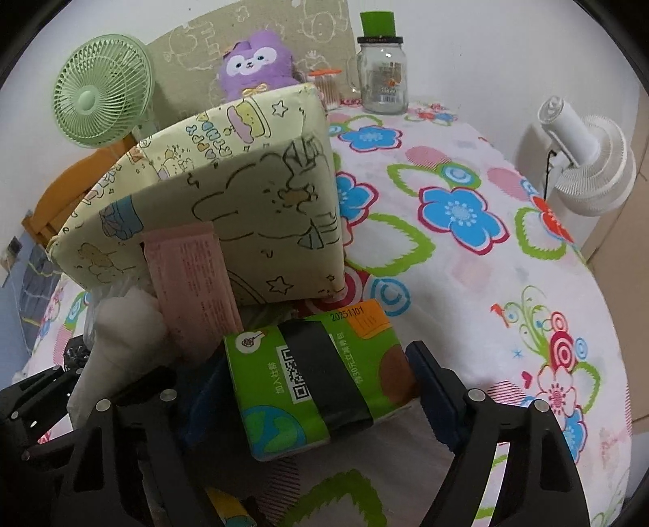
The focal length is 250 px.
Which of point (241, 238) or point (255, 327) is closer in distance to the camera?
point (241, 238)

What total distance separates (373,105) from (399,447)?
43.3cm

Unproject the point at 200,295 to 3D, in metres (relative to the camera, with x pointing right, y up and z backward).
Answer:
(-0.054, -0.008, -0.101)

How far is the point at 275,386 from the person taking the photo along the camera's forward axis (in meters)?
0.08

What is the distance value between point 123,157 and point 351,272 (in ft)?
0.80

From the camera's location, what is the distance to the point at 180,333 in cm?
10.7

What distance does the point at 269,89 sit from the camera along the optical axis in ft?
1.01

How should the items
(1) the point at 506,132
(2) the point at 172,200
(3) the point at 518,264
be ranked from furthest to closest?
(1) the point at 506,132 > (3) the point at 518,264 > (2) the point at 172,200

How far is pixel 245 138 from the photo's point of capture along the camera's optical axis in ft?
0.64

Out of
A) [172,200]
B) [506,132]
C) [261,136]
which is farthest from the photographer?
[506,132]

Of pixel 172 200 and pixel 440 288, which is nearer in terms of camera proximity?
pixel 172 200

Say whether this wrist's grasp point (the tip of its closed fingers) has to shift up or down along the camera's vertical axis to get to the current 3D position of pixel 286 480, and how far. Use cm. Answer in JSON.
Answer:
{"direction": "down", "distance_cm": 6.5}

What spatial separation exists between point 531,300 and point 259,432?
175 millimetres

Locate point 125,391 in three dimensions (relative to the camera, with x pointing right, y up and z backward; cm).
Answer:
(-10.3, -5.9, -9.0)

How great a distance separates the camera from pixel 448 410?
0.07m

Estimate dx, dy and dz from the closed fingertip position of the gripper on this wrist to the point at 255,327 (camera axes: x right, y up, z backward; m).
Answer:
(-0.043, 0.006, -0.020)

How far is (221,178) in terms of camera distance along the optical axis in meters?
0.08

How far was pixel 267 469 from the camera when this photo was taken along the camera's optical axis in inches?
3.84

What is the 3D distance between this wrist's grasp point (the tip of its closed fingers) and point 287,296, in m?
0.04

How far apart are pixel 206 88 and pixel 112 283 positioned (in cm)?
49.7

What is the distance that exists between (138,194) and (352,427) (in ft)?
0.41

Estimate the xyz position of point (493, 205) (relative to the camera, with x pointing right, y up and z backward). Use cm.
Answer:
(15.5, 6.6, -18.1)

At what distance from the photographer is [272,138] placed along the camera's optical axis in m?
0.19

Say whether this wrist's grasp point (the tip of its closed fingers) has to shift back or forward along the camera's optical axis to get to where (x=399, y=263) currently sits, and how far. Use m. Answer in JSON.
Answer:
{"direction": "forward", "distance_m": 0.030}

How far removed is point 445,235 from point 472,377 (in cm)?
10.4

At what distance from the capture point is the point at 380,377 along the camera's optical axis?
9.1 centimetres

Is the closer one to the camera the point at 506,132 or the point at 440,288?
the point at 440,288
